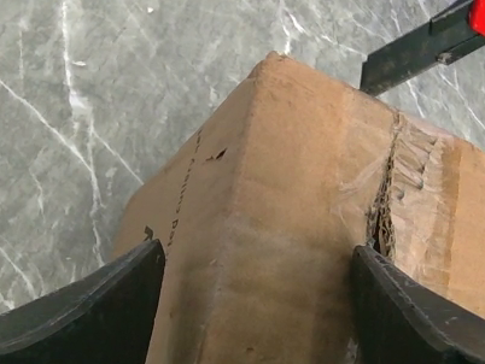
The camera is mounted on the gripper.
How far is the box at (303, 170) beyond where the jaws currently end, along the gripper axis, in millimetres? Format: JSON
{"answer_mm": 15}
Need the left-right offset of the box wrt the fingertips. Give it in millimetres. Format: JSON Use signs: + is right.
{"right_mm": 15}
